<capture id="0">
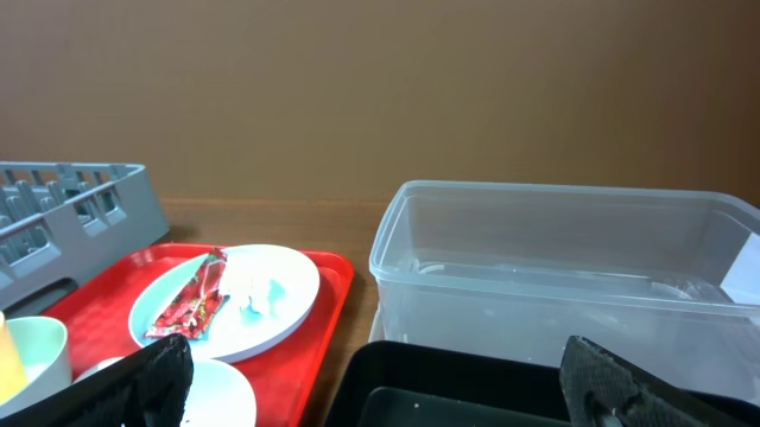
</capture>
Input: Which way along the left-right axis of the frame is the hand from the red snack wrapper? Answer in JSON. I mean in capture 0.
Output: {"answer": "right"}
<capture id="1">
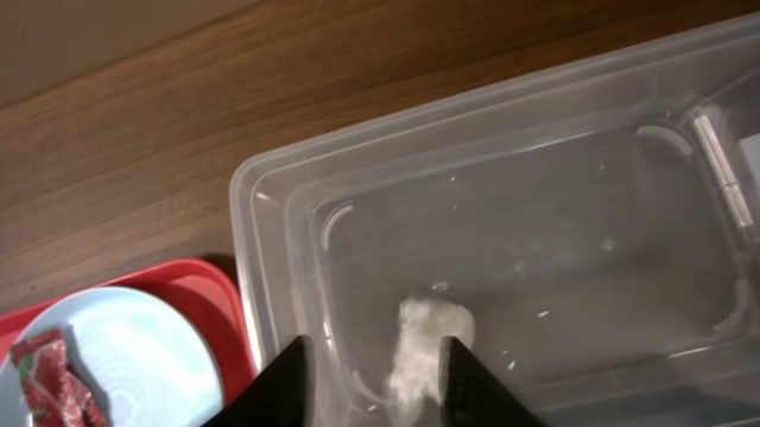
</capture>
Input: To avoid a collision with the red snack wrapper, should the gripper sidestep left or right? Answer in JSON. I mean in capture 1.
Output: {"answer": "right"}
